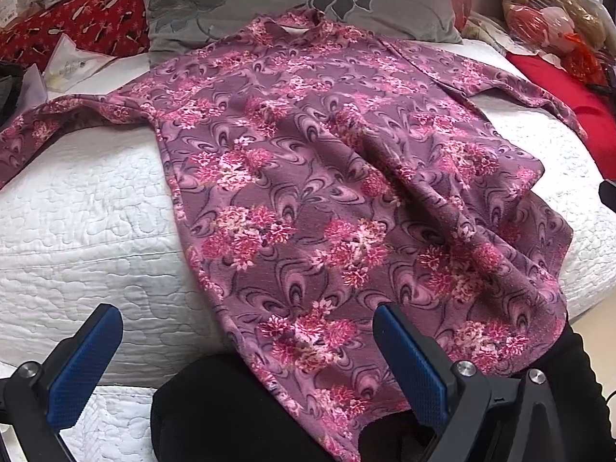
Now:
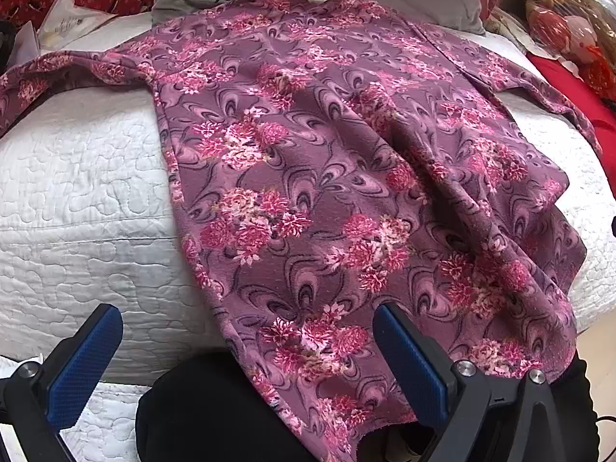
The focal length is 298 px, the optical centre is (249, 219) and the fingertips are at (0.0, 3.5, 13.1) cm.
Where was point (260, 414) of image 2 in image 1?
[260, 398]
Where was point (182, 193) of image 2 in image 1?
[185, 213]
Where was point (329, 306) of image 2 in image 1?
[317, 302]
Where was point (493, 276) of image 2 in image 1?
[467, 262]
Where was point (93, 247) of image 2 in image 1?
[110, 264]
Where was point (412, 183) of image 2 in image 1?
[384, 188]
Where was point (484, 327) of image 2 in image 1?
[466, 311]
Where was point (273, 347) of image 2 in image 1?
[270, 341]
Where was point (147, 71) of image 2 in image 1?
[149, 111]
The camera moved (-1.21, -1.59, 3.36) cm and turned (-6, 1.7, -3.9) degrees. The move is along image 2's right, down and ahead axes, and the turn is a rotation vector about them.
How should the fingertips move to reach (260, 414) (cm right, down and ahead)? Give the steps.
In image 1: (260, 398)
Lens distortion: too large to triangulate
Depth ≈ 14.8 cm
Right of the camera ≈ 0.6 cm
Down from the camera ≈ 11.5 cm
Offset = (right, down, depth) - fingertips = (0.6, 11.5, 14.8) - (0.0, 3.5, 13.1) = (0.6, 8.0, 1.7) cm
Would closing now pinch that exact spot? no
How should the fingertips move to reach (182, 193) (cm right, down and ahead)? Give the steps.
In image 1: (185, 213)
Lens distortion: small
Corrected for the turn = (185, 213) rotated by (6, -1.7, 3.9) degrees = (177, 177)
Parallax in y = 177 - 193 = -16 px
Pixels from centre = 177 - 219 = -42 px
Depth = (focal length × move down - pixels from centre × move ahead) / parallax = (298 × (-1.59) - (-42) × 3.36) / (-16) = (-473.82 - (-141.12)) / (-16) = -332.7 / (-16) = 20.8 cm
Right of the camera ≈ -4.8 cm
Down from the camera ≈ -1.9 cm
Offset = (right, down, depth) - fingertips = (-4.8, -1.9, 20.8) - (0.0, 3.5, 13.1) = (-4.8, -5.4, 7.7) cm
Would closing now pinch that exact spot? no
